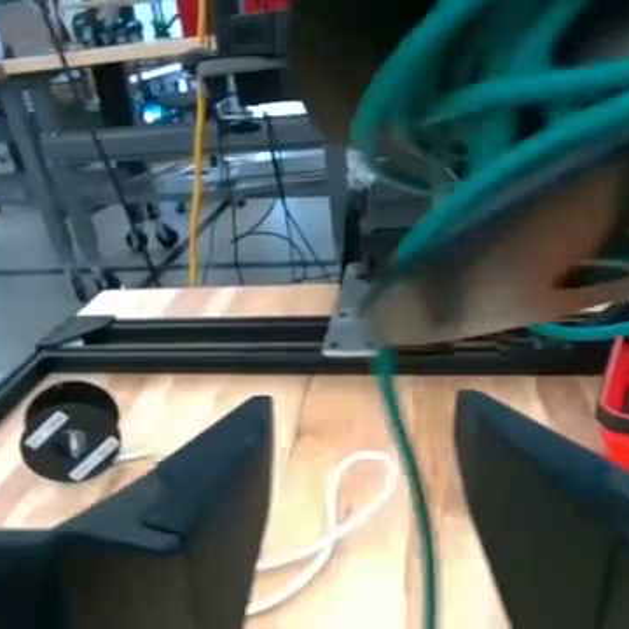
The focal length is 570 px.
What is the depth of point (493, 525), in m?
0.088
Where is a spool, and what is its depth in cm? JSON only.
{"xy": [72, 434], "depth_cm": 40.1}
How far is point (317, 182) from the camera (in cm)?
201.5
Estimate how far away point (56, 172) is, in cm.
226.7
